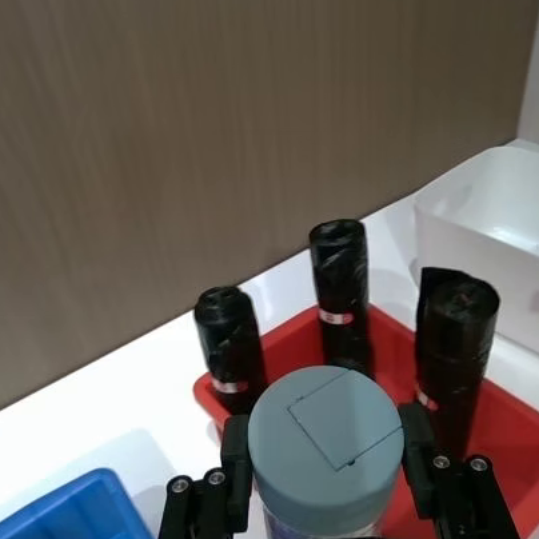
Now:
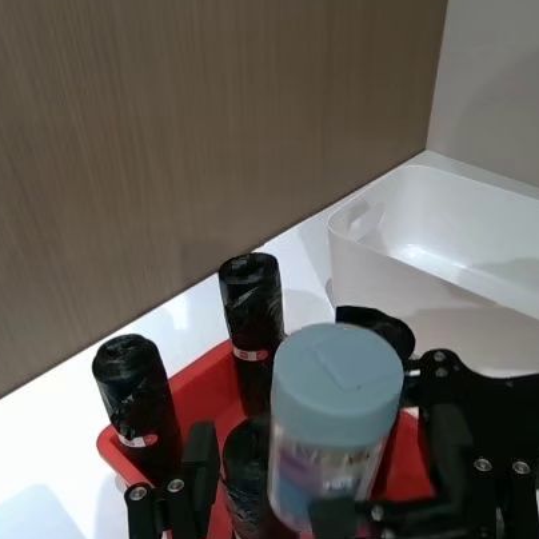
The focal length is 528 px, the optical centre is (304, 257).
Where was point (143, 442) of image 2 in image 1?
[235, 388]
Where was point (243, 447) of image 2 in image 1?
hidden
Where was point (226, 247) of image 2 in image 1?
[313, 226]
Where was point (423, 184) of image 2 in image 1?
[513, 165]
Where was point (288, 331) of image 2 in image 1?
[372, 306]
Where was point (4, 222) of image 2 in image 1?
[119, 191]
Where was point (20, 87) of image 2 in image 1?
[136, 68]
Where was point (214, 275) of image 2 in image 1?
[301, 253]
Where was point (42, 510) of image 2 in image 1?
[144, 449]
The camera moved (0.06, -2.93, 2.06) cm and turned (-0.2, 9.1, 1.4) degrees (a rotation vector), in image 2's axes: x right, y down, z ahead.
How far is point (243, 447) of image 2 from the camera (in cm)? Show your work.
In image 1: hidden, so can't triangulate
Depth by eye ~ 27.1 cm
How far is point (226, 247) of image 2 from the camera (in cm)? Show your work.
In image 1: (313, 226)
Lens distortion: small
Corrected for the turn = (313, 226) rotated by (0.2, -9.1, -1.4) degrees = (228, 225)
Shift in y = 225 - 247 = -22 px
Pixels from centre = 225 - 257 = -32 px
Depth = (focal length * move down - pixels from centre * move ahead) / shift = (528 * (-2.93) - (-32) * 2.06) / (-22) = (-1547.04 - (-65.92)) / (-22) = -1481.12 / (-22) = 67.3 cm
